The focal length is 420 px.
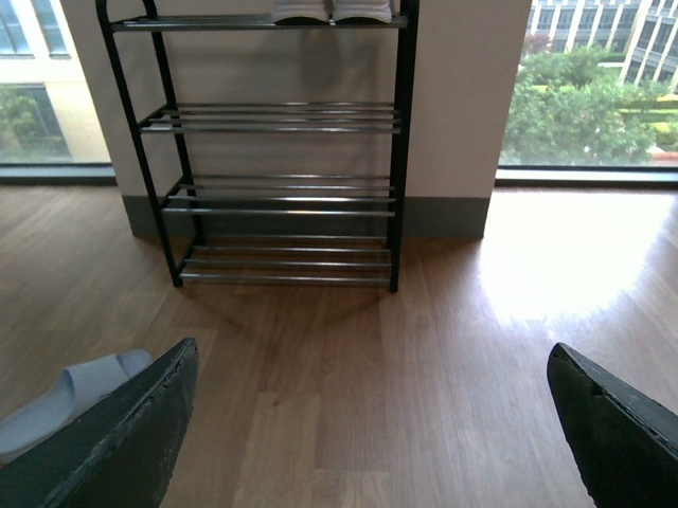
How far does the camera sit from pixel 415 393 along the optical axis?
0.710 m

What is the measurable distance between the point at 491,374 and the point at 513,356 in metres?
0.069

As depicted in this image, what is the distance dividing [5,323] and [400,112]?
886 mm

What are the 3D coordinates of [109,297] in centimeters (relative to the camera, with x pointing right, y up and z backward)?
(-50.6, -8.6, -92.4)

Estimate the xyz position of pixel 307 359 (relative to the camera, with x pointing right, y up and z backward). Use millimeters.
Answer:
(-58, -184, -776)

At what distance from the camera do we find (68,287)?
954 mm

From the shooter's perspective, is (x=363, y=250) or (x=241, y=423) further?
(x=363, y=250)

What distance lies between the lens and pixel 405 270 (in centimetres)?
102.1

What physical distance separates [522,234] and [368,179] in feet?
1.565

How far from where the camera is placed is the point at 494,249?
1110 mm

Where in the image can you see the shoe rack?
(285,127)

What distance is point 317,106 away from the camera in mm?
953

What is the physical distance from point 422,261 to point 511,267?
0.217 metres

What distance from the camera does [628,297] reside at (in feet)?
3.029

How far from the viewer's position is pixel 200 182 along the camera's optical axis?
1.083 meters

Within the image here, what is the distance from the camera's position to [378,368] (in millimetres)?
755

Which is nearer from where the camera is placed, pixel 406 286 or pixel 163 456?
pixel 163 456

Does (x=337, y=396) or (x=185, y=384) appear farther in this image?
(x=337, y=396)
